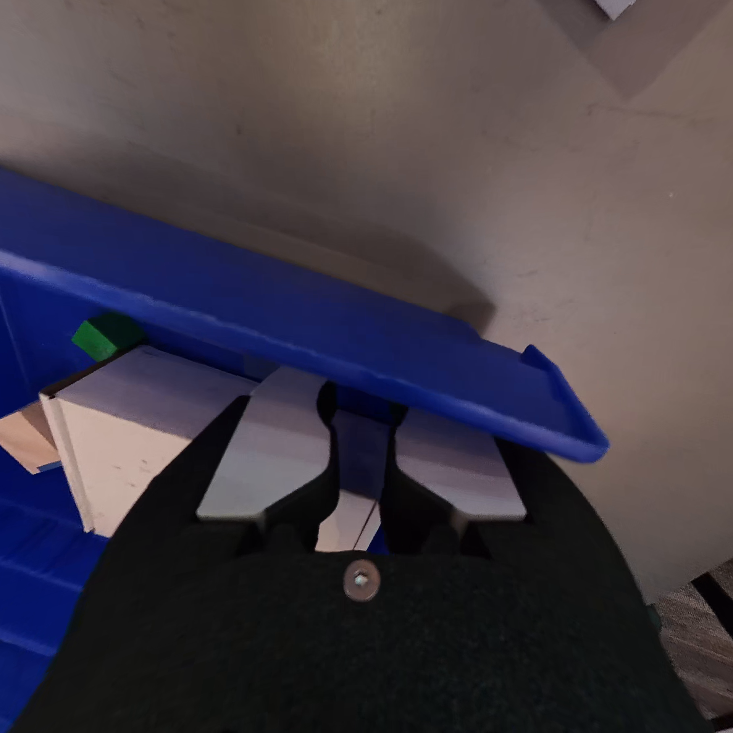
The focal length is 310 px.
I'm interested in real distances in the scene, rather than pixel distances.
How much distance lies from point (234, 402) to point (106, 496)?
134 mm

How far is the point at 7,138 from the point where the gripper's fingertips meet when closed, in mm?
193

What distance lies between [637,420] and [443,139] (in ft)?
0.537

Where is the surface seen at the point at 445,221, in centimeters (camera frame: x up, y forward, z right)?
(6.2, 13.1, 3.4)

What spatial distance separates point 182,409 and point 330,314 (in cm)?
10.6

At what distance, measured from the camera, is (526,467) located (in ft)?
0.236

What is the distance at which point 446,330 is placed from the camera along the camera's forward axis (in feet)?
0.368

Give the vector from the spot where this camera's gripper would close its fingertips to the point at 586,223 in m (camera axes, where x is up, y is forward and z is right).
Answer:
(0.047, -0.020, 0.089)

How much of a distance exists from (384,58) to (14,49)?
0.504ft

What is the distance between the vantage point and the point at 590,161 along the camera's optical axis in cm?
11.4

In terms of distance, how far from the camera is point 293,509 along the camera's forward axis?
0.066 m

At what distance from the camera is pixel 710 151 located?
0.353 ft

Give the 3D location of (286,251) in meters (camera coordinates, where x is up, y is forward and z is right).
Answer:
(0.055, 0.148, -0.038)

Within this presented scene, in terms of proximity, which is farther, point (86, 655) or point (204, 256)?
point (204, 256)

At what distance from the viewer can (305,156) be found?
128 mm

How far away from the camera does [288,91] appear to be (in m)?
0.119

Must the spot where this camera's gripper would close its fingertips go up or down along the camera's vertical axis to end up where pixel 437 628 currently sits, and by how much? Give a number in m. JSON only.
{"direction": "down", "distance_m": 0.047}

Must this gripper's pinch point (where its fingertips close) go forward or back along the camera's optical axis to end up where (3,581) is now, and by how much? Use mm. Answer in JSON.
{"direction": "forward", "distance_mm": 26}

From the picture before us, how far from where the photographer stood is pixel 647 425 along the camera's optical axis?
15.8cm

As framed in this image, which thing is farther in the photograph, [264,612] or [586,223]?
[586,223]

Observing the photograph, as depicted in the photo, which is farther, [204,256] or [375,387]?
[204,256]

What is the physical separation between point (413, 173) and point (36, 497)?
0.977ft

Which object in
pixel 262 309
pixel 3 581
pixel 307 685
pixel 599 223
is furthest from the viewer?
pixel 3 581

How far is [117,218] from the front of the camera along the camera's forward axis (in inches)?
4.41

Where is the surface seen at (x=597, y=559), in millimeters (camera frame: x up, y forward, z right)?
(-35, 55, 41)

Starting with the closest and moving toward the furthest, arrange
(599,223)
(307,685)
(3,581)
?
(307,685) → (599,223) → (3,581)

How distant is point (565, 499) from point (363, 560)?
1.77 inches
